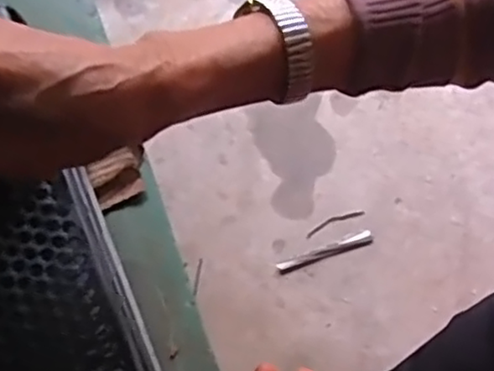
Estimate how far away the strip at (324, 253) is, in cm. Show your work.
Endpoints: (276, 272), (373, 235)
True span ~ 17.8 cm
Apparent span = sqrt((373 - 276)**2 + (272 - 235)**2) = 104 px
Focal length ~ 670 px
Depth = focal length * true span / apparent span = 670 * 17.8 / 104 = 114.7 cm
